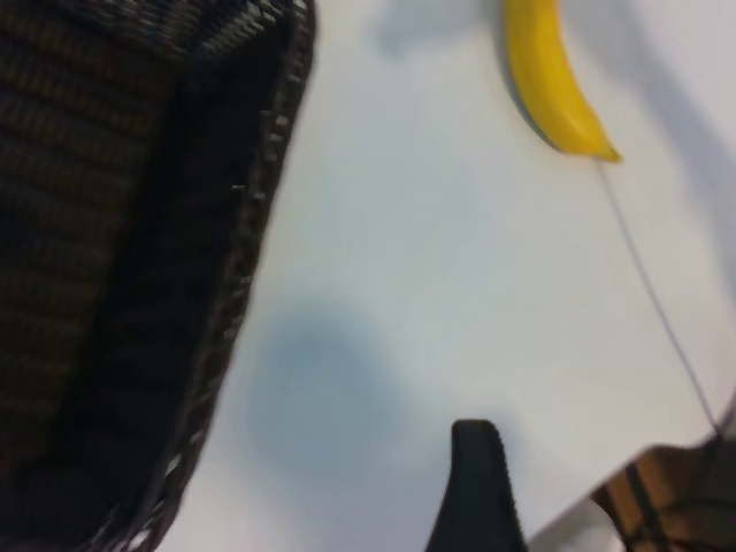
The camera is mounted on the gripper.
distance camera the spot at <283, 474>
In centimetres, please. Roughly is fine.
About 33cm from the camera.
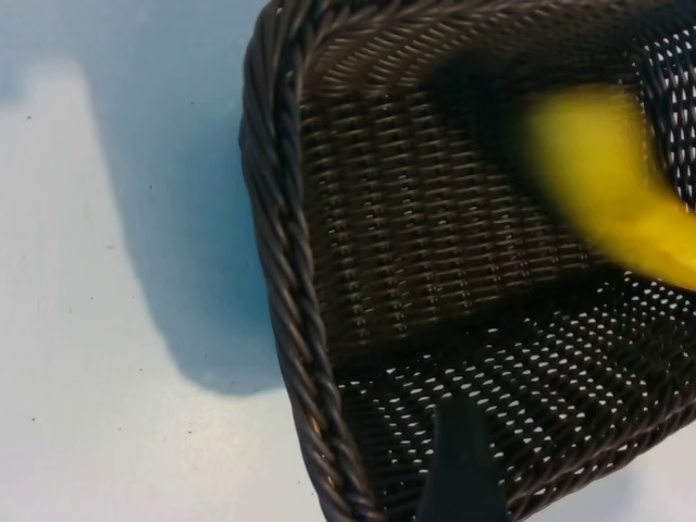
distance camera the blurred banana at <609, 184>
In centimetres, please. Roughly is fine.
About 24cm from the camera.
